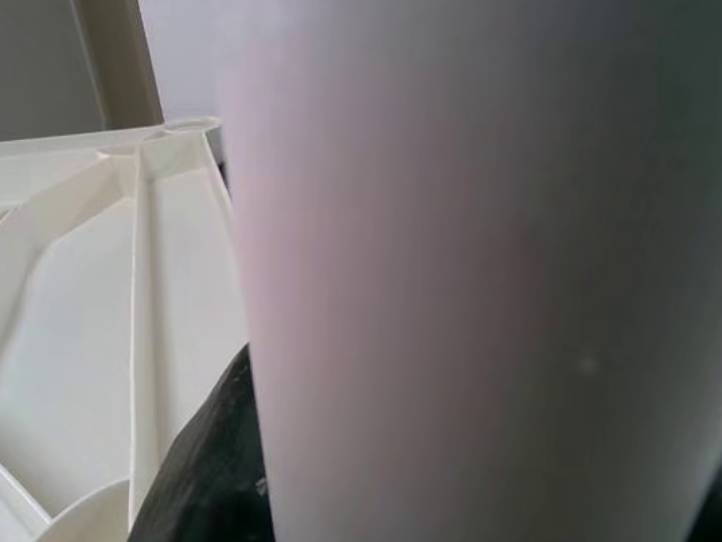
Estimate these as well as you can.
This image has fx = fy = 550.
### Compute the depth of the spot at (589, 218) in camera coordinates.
About 4 cm.

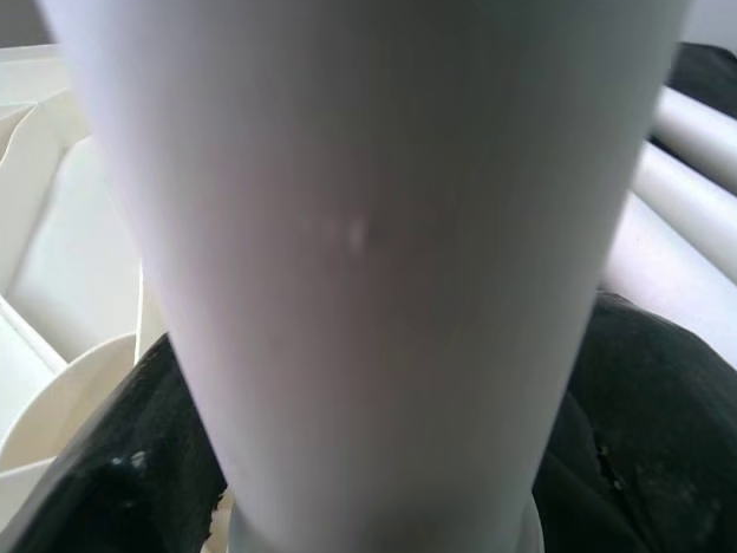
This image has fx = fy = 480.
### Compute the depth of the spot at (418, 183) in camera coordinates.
About 4 cm.

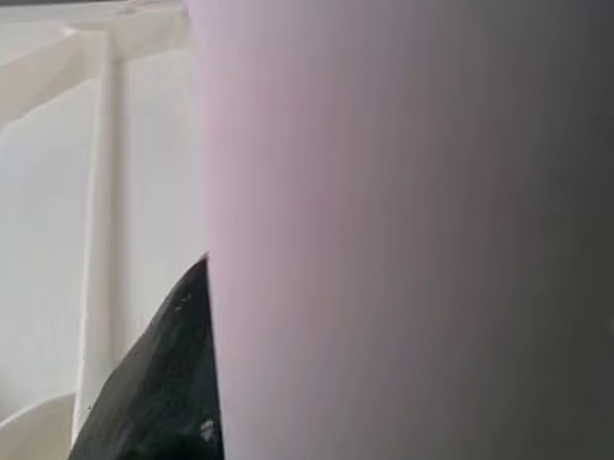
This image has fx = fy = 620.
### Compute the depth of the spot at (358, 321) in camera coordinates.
About 6 cm.

